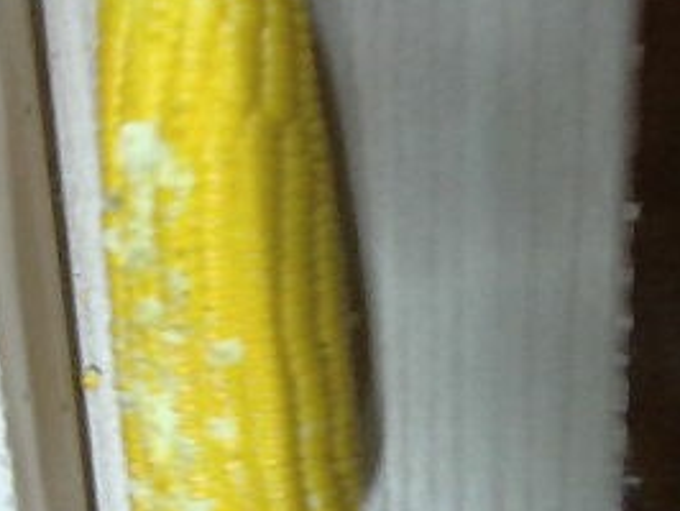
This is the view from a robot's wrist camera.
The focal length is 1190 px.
Distance, the spot at pixel (x=213, y=346) to the spot at pixel (x=287, y=494) (metres)?
Answer:
0.037 m
I'm wondering how far the spot at pixel (x=678, y=47) is from the spot at pixel (x=563, y=471). In metres, please.
Answer:
0.143 m
As seen in the photo, which lies farther from the camera: the spot at pixel (x=678, y=47) or the spot at pixel (x=157, y=486)?
Answer:
The spot at pixel (x=157, y=486)
How much distance lies between the spot at pixel (x=157, y=486) and the spot at pixel (x=313, y=473), point to point (metres)?
Answer:
0.032 m
hey which is further back, the spot at pixel (x=287, y=494) or the spot at pixel (x=553, y=499)
Answer:
The spot at pixel (x=553, y=499)
